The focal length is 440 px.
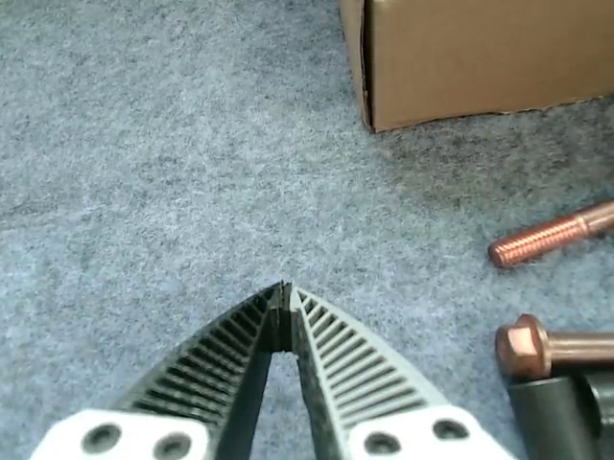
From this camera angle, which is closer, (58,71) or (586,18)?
(586,18)

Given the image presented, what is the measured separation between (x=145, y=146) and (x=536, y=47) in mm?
136

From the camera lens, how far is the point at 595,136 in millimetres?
152

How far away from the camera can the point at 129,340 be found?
0.468 feet

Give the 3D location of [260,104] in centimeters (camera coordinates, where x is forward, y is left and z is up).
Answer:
(16.6, 1.5, 4.6)

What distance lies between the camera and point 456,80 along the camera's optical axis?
143 mm

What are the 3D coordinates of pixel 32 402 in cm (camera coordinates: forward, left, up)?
(13.8, 8.5, -5.7)

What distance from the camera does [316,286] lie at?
0.14 m

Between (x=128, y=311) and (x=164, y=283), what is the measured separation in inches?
0.58

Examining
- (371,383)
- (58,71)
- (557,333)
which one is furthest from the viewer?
(58,71)

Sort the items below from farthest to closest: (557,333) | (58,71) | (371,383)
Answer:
(58,71)
(557,333)
(371,383)

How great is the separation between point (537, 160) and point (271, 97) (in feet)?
0.32

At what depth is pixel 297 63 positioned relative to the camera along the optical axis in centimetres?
17.1

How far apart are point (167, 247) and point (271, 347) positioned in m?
0.06

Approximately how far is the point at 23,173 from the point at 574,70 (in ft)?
0.66

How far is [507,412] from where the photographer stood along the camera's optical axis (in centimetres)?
12.7

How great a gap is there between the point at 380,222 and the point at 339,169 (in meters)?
0.03

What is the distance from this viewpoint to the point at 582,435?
106 mm

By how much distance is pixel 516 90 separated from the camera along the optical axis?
0.15 m

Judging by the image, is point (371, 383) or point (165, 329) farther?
point (165, 329)

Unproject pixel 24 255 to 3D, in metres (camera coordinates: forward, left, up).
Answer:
(0.154, 0.097, -0.011)

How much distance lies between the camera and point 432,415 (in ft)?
0.25

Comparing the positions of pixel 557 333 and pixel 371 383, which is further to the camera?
pixel 557 333
